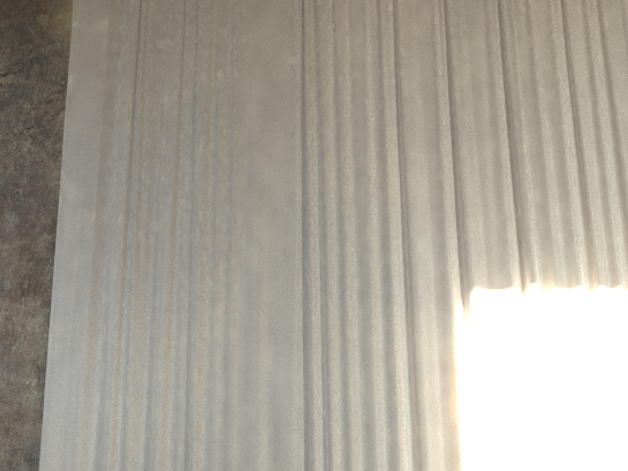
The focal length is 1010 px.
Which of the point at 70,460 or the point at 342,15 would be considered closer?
the point at 70,460

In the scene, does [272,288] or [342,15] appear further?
[342,15]

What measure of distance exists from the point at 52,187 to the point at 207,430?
3190 mm

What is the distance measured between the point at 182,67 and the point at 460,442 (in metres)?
4.96

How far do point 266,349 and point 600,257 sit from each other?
3.39 m

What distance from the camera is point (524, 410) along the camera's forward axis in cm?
964

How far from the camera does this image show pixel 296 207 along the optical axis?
1043cm

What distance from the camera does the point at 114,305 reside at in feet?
32.6

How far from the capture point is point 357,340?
32.6 ft

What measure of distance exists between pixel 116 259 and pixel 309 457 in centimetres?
279

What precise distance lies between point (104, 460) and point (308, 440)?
1947mm

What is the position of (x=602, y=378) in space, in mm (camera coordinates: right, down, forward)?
(2719, 1367, 9837)

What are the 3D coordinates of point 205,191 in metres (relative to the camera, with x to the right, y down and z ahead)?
(-1.12, -0.45, 10.47)

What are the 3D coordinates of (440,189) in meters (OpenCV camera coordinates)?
(1.27, -0.45, 10.52)

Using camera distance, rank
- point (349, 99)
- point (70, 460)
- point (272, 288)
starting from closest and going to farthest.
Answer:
point (70, 460) < point (272, 288) < point (349, 99)

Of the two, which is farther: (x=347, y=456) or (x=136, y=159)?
(x=136, y=159)

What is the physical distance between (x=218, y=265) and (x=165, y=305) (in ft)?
2.24

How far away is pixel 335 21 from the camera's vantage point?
1130 centimetres

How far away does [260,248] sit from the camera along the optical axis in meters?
10.2

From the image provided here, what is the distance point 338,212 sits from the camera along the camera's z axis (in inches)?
411

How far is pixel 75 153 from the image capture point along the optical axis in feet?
35.0

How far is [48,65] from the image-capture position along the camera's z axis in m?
11.3

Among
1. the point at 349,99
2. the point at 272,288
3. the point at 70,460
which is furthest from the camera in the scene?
the point at 349,99
